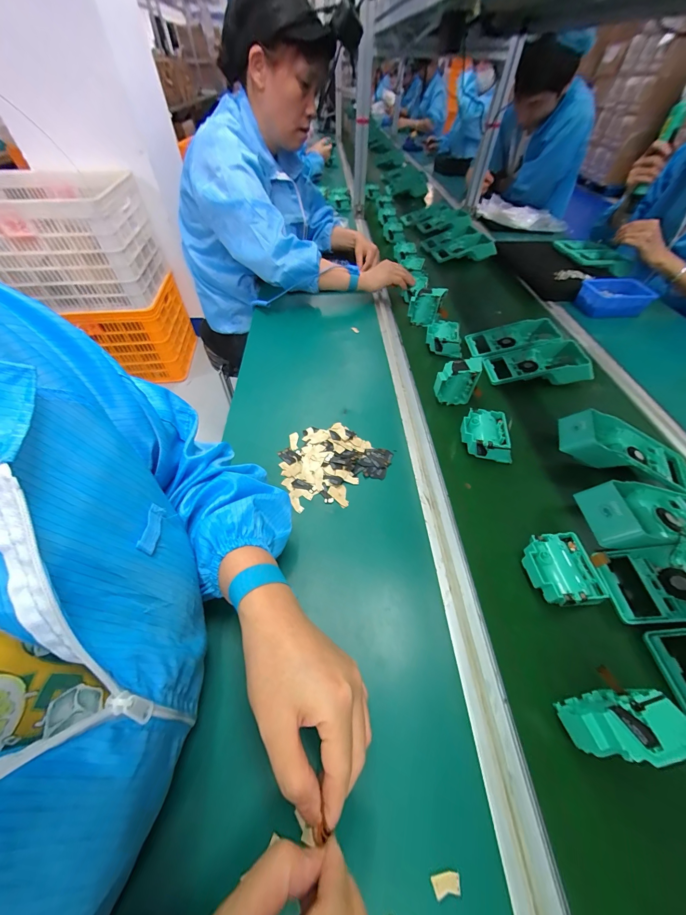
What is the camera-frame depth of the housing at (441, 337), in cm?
65.7
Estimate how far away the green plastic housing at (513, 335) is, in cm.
65.9
